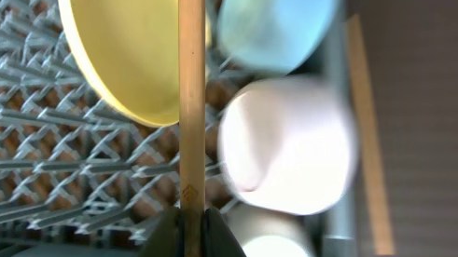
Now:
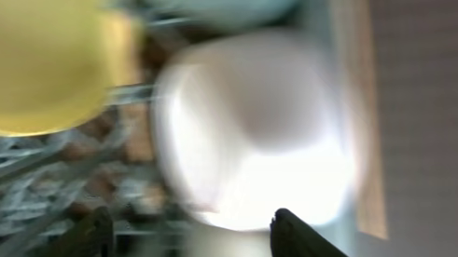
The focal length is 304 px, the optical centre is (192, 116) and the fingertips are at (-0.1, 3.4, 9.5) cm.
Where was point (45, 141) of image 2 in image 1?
[123, 152]
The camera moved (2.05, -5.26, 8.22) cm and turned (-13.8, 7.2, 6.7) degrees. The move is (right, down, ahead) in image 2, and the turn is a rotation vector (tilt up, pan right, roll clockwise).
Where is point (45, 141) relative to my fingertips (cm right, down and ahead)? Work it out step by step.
Match in image 1: (123, 152)
Lens distortion: small
Without the rotation = (123, 152) rotated by (13.8, -7.2, -6.7) degrees = (82, 89)
Shift in y = 89 - 141 = -52 px
Pixels from centre = 89 - 116 = -27 px
Depth = (focal length · move down - pixels from centre · move ahead) / shift = (304 · (-5.26) - (-27) · 8.22) / (-52) = (-1599.04 - (-221.94)) / (-52) = -1377.1 / (-52) = 26.5 cm
Right of the camera = (x - centre x) · depth / focal length = (45 - 192) · 26.5 / 304 = -12.8 cm
Down from the camera = (y - centre y) · depth / focal length = (141 - 116) · 26.5 / 304 = 2.2 cm
Offset = (right, down, depth) - fingertips = (-12.8, 2.2, 26.5) - (-0.1, 3.4, 9.5) = (-12.7, -1.2, 17.0) cm
Between the fingers? no
